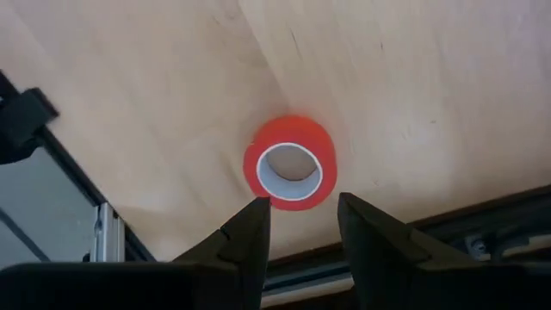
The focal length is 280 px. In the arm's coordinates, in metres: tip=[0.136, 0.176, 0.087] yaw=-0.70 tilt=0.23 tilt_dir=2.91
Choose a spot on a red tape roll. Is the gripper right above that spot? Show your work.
Red tape roll: pixel (293, 164)
Spot straight below the gripper: (314, 143)
Offset right in the image ≈ -0.014 m
Offset up in the image ≈ -0.025 m
Image right, in the arm's axes = (cos(yaw), sin(yaw)) = (cos(-0.70), sin(-0.70)) = (0.765, -0.644)
Image up, in the arm's axes = (-sin(yaw), cos(yaw)) = (0.644, 0.765)
Move = offset right * image right + offset up * image up = -0.014 * (0.765, -0.644) + (-0.025) * (0.644, 0.765) = (-0.027, -0.010) m
Target = tip + move = (0.136, 0.176) + (-0.027, -0.010) = (0.109, 0.166) m
Length of the move = sqrt((-0.027)^2 + (-0.010)^2) = 0.029 m
Lined up (within 0.02 m)? 0.029 >= 0.02, so no
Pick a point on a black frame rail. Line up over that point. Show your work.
Black frame rail: pixel (516, 219)
Spot straight below the gripper: (314, 143)
Offset right in the image ≈ 0.125 m
Offset up in the image ≈ -0.043 m
Image right, in the arm's axes = (cos(yaw), sin(yaw)) = (cos(-0.70), sin(-0.70)) = (0.765, -0.644)
Image up, in the arm's axes = (-sin(yaw), cos(yaw)) = (0.644, 0.765)
Move = offset right * image right + offset up * image up = 0.125 * (0.765, -0.644) + (-0.043) * (0.644, 0.765) = (0.068, -0.113) m
Target = tip + move = (0.136, 0.176) + (0.068, -0.113) = (0.204, 0.063) m
Length of the move = sqrt(0.068^2 + (-0.113)^2) = 0.132 m
Lined up already (within 0.02 m)? 0.132 >= 0.02, so no
